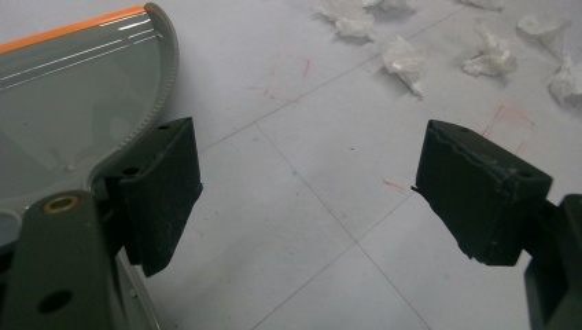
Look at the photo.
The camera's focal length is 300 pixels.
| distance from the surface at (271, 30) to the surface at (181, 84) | 0.083 metres |
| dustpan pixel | (69, 90) |
